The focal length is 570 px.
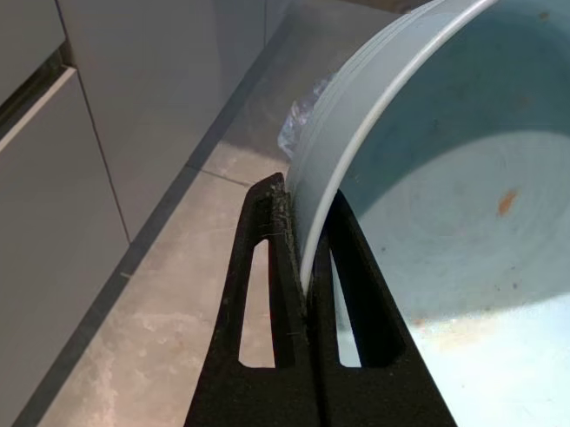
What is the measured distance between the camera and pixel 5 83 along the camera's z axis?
1.467 ft

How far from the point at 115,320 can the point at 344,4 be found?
88.7 centimetres

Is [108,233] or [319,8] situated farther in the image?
[319,8]

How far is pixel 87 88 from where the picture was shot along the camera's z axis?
1.840 feet

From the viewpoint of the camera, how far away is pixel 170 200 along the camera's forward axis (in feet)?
3.154

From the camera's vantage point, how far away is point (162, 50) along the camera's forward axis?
2.250ft

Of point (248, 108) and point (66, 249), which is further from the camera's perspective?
point (248, 108)

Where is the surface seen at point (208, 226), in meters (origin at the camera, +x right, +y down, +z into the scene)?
(-0.129, 0.023, 0.934)

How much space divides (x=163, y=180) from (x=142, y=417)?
0.333 meters

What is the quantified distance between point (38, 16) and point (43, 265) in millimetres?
257

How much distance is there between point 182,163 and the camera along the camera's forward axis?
2.852ft

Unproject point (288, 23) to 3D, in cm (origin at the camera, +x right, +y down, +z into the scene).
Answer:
(0.4, -41.8, 125.8)

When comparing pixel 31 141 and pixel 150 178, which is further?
pixel 150 178

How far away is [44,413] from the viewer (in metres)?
0.736

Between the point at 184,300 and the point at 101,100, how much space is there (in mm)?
365

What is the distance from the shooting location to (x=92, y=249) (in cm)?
67.9

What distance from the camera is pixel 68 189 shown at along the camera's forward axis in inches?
23.13

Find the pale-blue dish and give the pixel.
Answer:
(557, 251)
